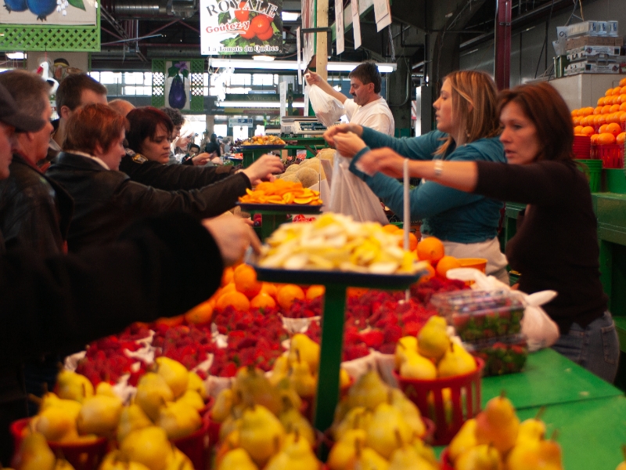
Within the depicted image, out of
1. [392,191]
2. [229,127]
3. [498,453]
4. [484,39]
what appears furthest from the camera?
[229,127]

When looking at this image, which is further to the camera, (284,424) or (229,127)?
(229,127)

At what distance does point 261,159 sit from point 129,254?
7.78 ft

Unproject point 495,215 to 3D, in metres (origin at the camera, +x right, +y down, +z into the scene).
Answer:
(0.89, -0.09, 3.03)

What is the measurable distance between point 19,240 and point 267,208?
105cm

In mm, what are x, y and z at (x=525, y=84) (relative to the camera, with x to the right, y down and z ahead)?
(806, -568, 2355)

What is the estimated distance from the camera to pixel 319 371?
121cm

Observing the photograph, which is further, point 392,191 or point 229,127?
point 229,127

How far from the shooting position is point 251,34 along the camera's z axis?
385 inches

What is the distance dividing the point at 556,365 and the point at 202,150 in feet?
50.3

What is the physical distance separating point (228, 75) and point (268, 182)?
12625 mm

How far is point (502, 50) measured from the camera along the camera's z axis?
6449mm

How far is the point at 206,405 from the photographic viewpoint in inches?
50.9

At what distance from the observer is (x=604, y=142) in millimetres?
4680

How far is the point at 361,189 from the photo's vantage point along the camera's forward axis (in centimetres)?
316

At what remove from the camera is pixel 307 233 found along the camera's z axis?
1.20 metres

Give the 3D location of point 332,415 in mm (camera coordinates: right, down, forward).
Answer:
(39, 355, 1222)

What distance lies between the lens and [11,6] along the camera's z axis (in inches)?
307

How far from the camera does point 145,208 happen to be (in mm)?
2893

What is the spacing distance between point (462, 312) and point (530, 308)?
297mm

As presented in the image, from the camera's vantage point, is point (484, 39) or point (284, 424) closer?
point (284, 424)

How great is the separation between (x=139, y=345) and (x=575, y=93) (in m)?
6.06

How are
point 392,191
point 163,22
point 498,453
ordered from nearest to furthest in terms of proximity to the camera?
point 498,453, point 392,191, point 163,22
